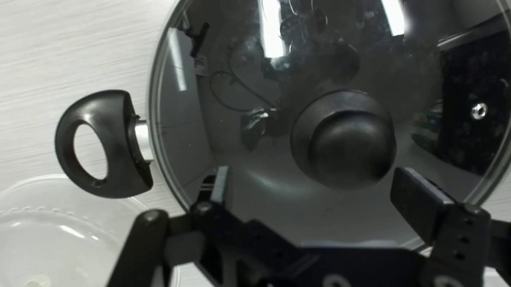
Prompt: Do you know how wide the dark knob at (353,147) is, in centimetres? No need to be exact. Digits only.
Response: 5

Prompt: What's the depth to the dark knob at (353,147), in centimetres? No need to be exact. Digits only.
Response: 15

